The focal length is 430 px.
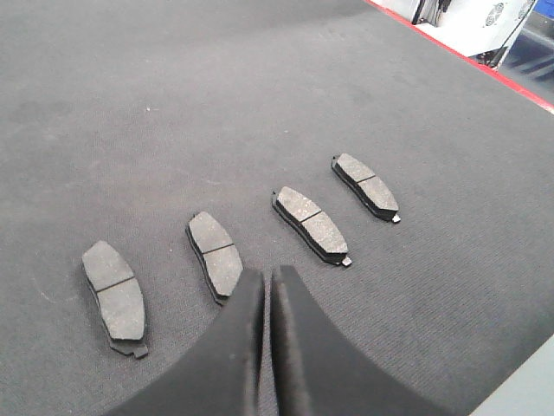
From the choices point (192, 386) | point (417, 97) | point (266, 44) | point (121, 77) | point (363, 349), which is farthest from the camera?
point (266, 44)

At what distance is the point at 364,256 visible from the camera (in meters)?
0.434

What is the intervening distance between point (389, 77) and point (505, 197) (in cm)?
28.0

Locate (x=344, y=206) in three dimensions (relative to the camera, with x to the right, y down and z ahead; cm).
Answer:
(8.6, 1.8, 47.9)

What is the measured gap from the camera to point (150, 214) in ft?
1.397

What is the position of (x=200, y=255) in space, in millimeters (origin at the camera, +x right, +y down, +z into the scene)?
(-63, 60, 395)

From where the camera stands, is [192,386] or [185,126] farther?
[185,126]

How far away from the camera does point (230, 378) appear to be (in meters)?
0.071

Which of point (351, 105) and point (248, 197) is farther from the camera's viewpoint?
point (351, 105)

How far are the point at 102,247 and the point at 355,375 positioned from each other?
347 mm

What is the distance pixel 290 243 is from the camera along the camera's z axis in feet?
1.410

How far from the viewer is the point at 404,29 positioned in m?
0.867

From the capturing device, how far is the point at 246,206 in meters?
0.454

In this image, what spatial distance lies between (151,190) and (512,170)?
47.2cm

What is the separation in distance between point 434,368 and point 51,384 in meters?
0.301

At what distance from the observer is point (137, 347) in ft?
1.079

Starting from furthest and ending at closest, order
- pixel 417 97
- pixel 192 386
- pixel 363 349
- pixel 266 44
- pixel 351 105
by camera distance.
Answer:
pixel 266 44 → pixel 417 97 → pixel 351 105 → pixel 363 349 → pixel 192 386

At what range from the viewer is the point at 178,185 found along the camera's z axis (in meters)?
0.461

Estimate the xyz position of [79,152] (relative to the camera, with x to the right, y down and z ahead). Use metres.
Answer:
(-0.207, -0.041, 0.470)

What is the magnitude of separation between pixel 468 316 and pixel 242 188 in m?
0.257

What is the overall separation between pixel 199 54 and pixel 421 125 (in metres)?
0.353

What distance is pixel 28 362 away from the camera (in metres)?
0.313

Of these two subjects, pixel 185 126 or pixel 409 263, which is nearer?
pixel 409 263
